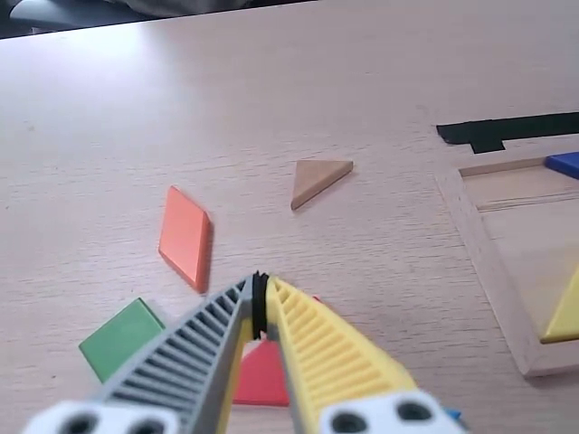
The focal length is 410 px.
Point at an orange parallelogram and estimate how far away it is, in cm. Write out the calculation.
Position in the image: (185, 237)
Edge pixels: (160, 237), (213, 242)
Size in pixels = sqrt((213 - 160)^2 + (242 - 237)^2) = 53 px
Actual size ≈ 3.0 cm
Depth = focal length * actual size / size in pixels = 410 * 3.0 / 53 = 23.2 cm
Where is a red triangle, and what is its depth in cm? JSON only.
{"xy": [265, 372], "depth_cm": 18.4}
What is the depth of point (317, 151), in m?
0.266
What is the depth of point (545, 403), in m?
0.168
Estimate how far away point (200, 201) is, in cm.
25.4
